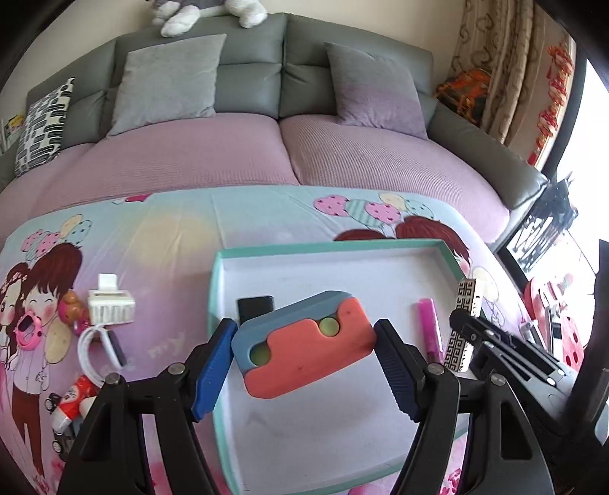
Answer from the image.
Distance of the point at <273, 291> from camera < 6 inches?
nope

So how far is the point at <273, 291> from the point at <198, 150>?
15.9 inches

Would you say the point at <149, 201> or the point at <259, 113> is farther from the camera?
the point at <259, 113>

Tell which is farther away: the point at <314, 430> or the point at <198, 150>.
the point at <198, 150>

